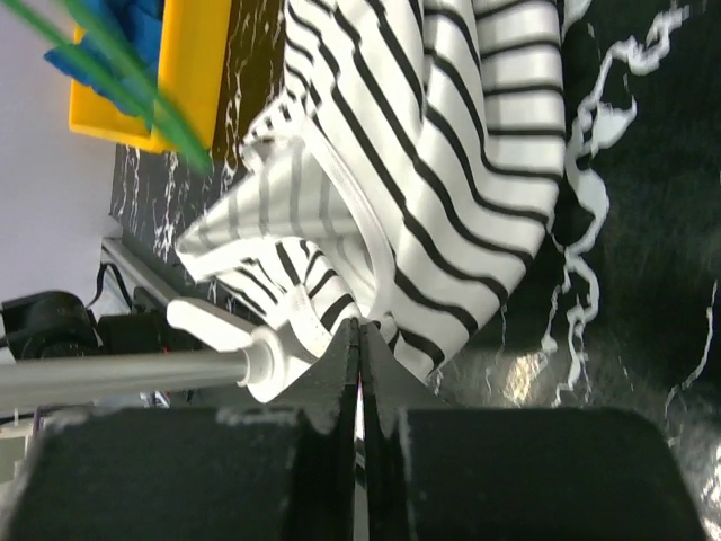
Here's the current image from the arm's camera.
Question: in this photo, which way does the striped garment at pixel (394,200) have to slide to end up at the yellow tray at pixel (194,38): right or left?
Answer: Left.

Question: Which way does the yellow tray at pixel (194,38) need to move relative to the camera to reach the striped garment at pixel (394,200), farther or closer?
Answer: Closer.

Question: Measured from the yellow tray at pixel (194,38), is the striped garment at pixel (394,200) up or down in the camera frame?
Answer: Down.

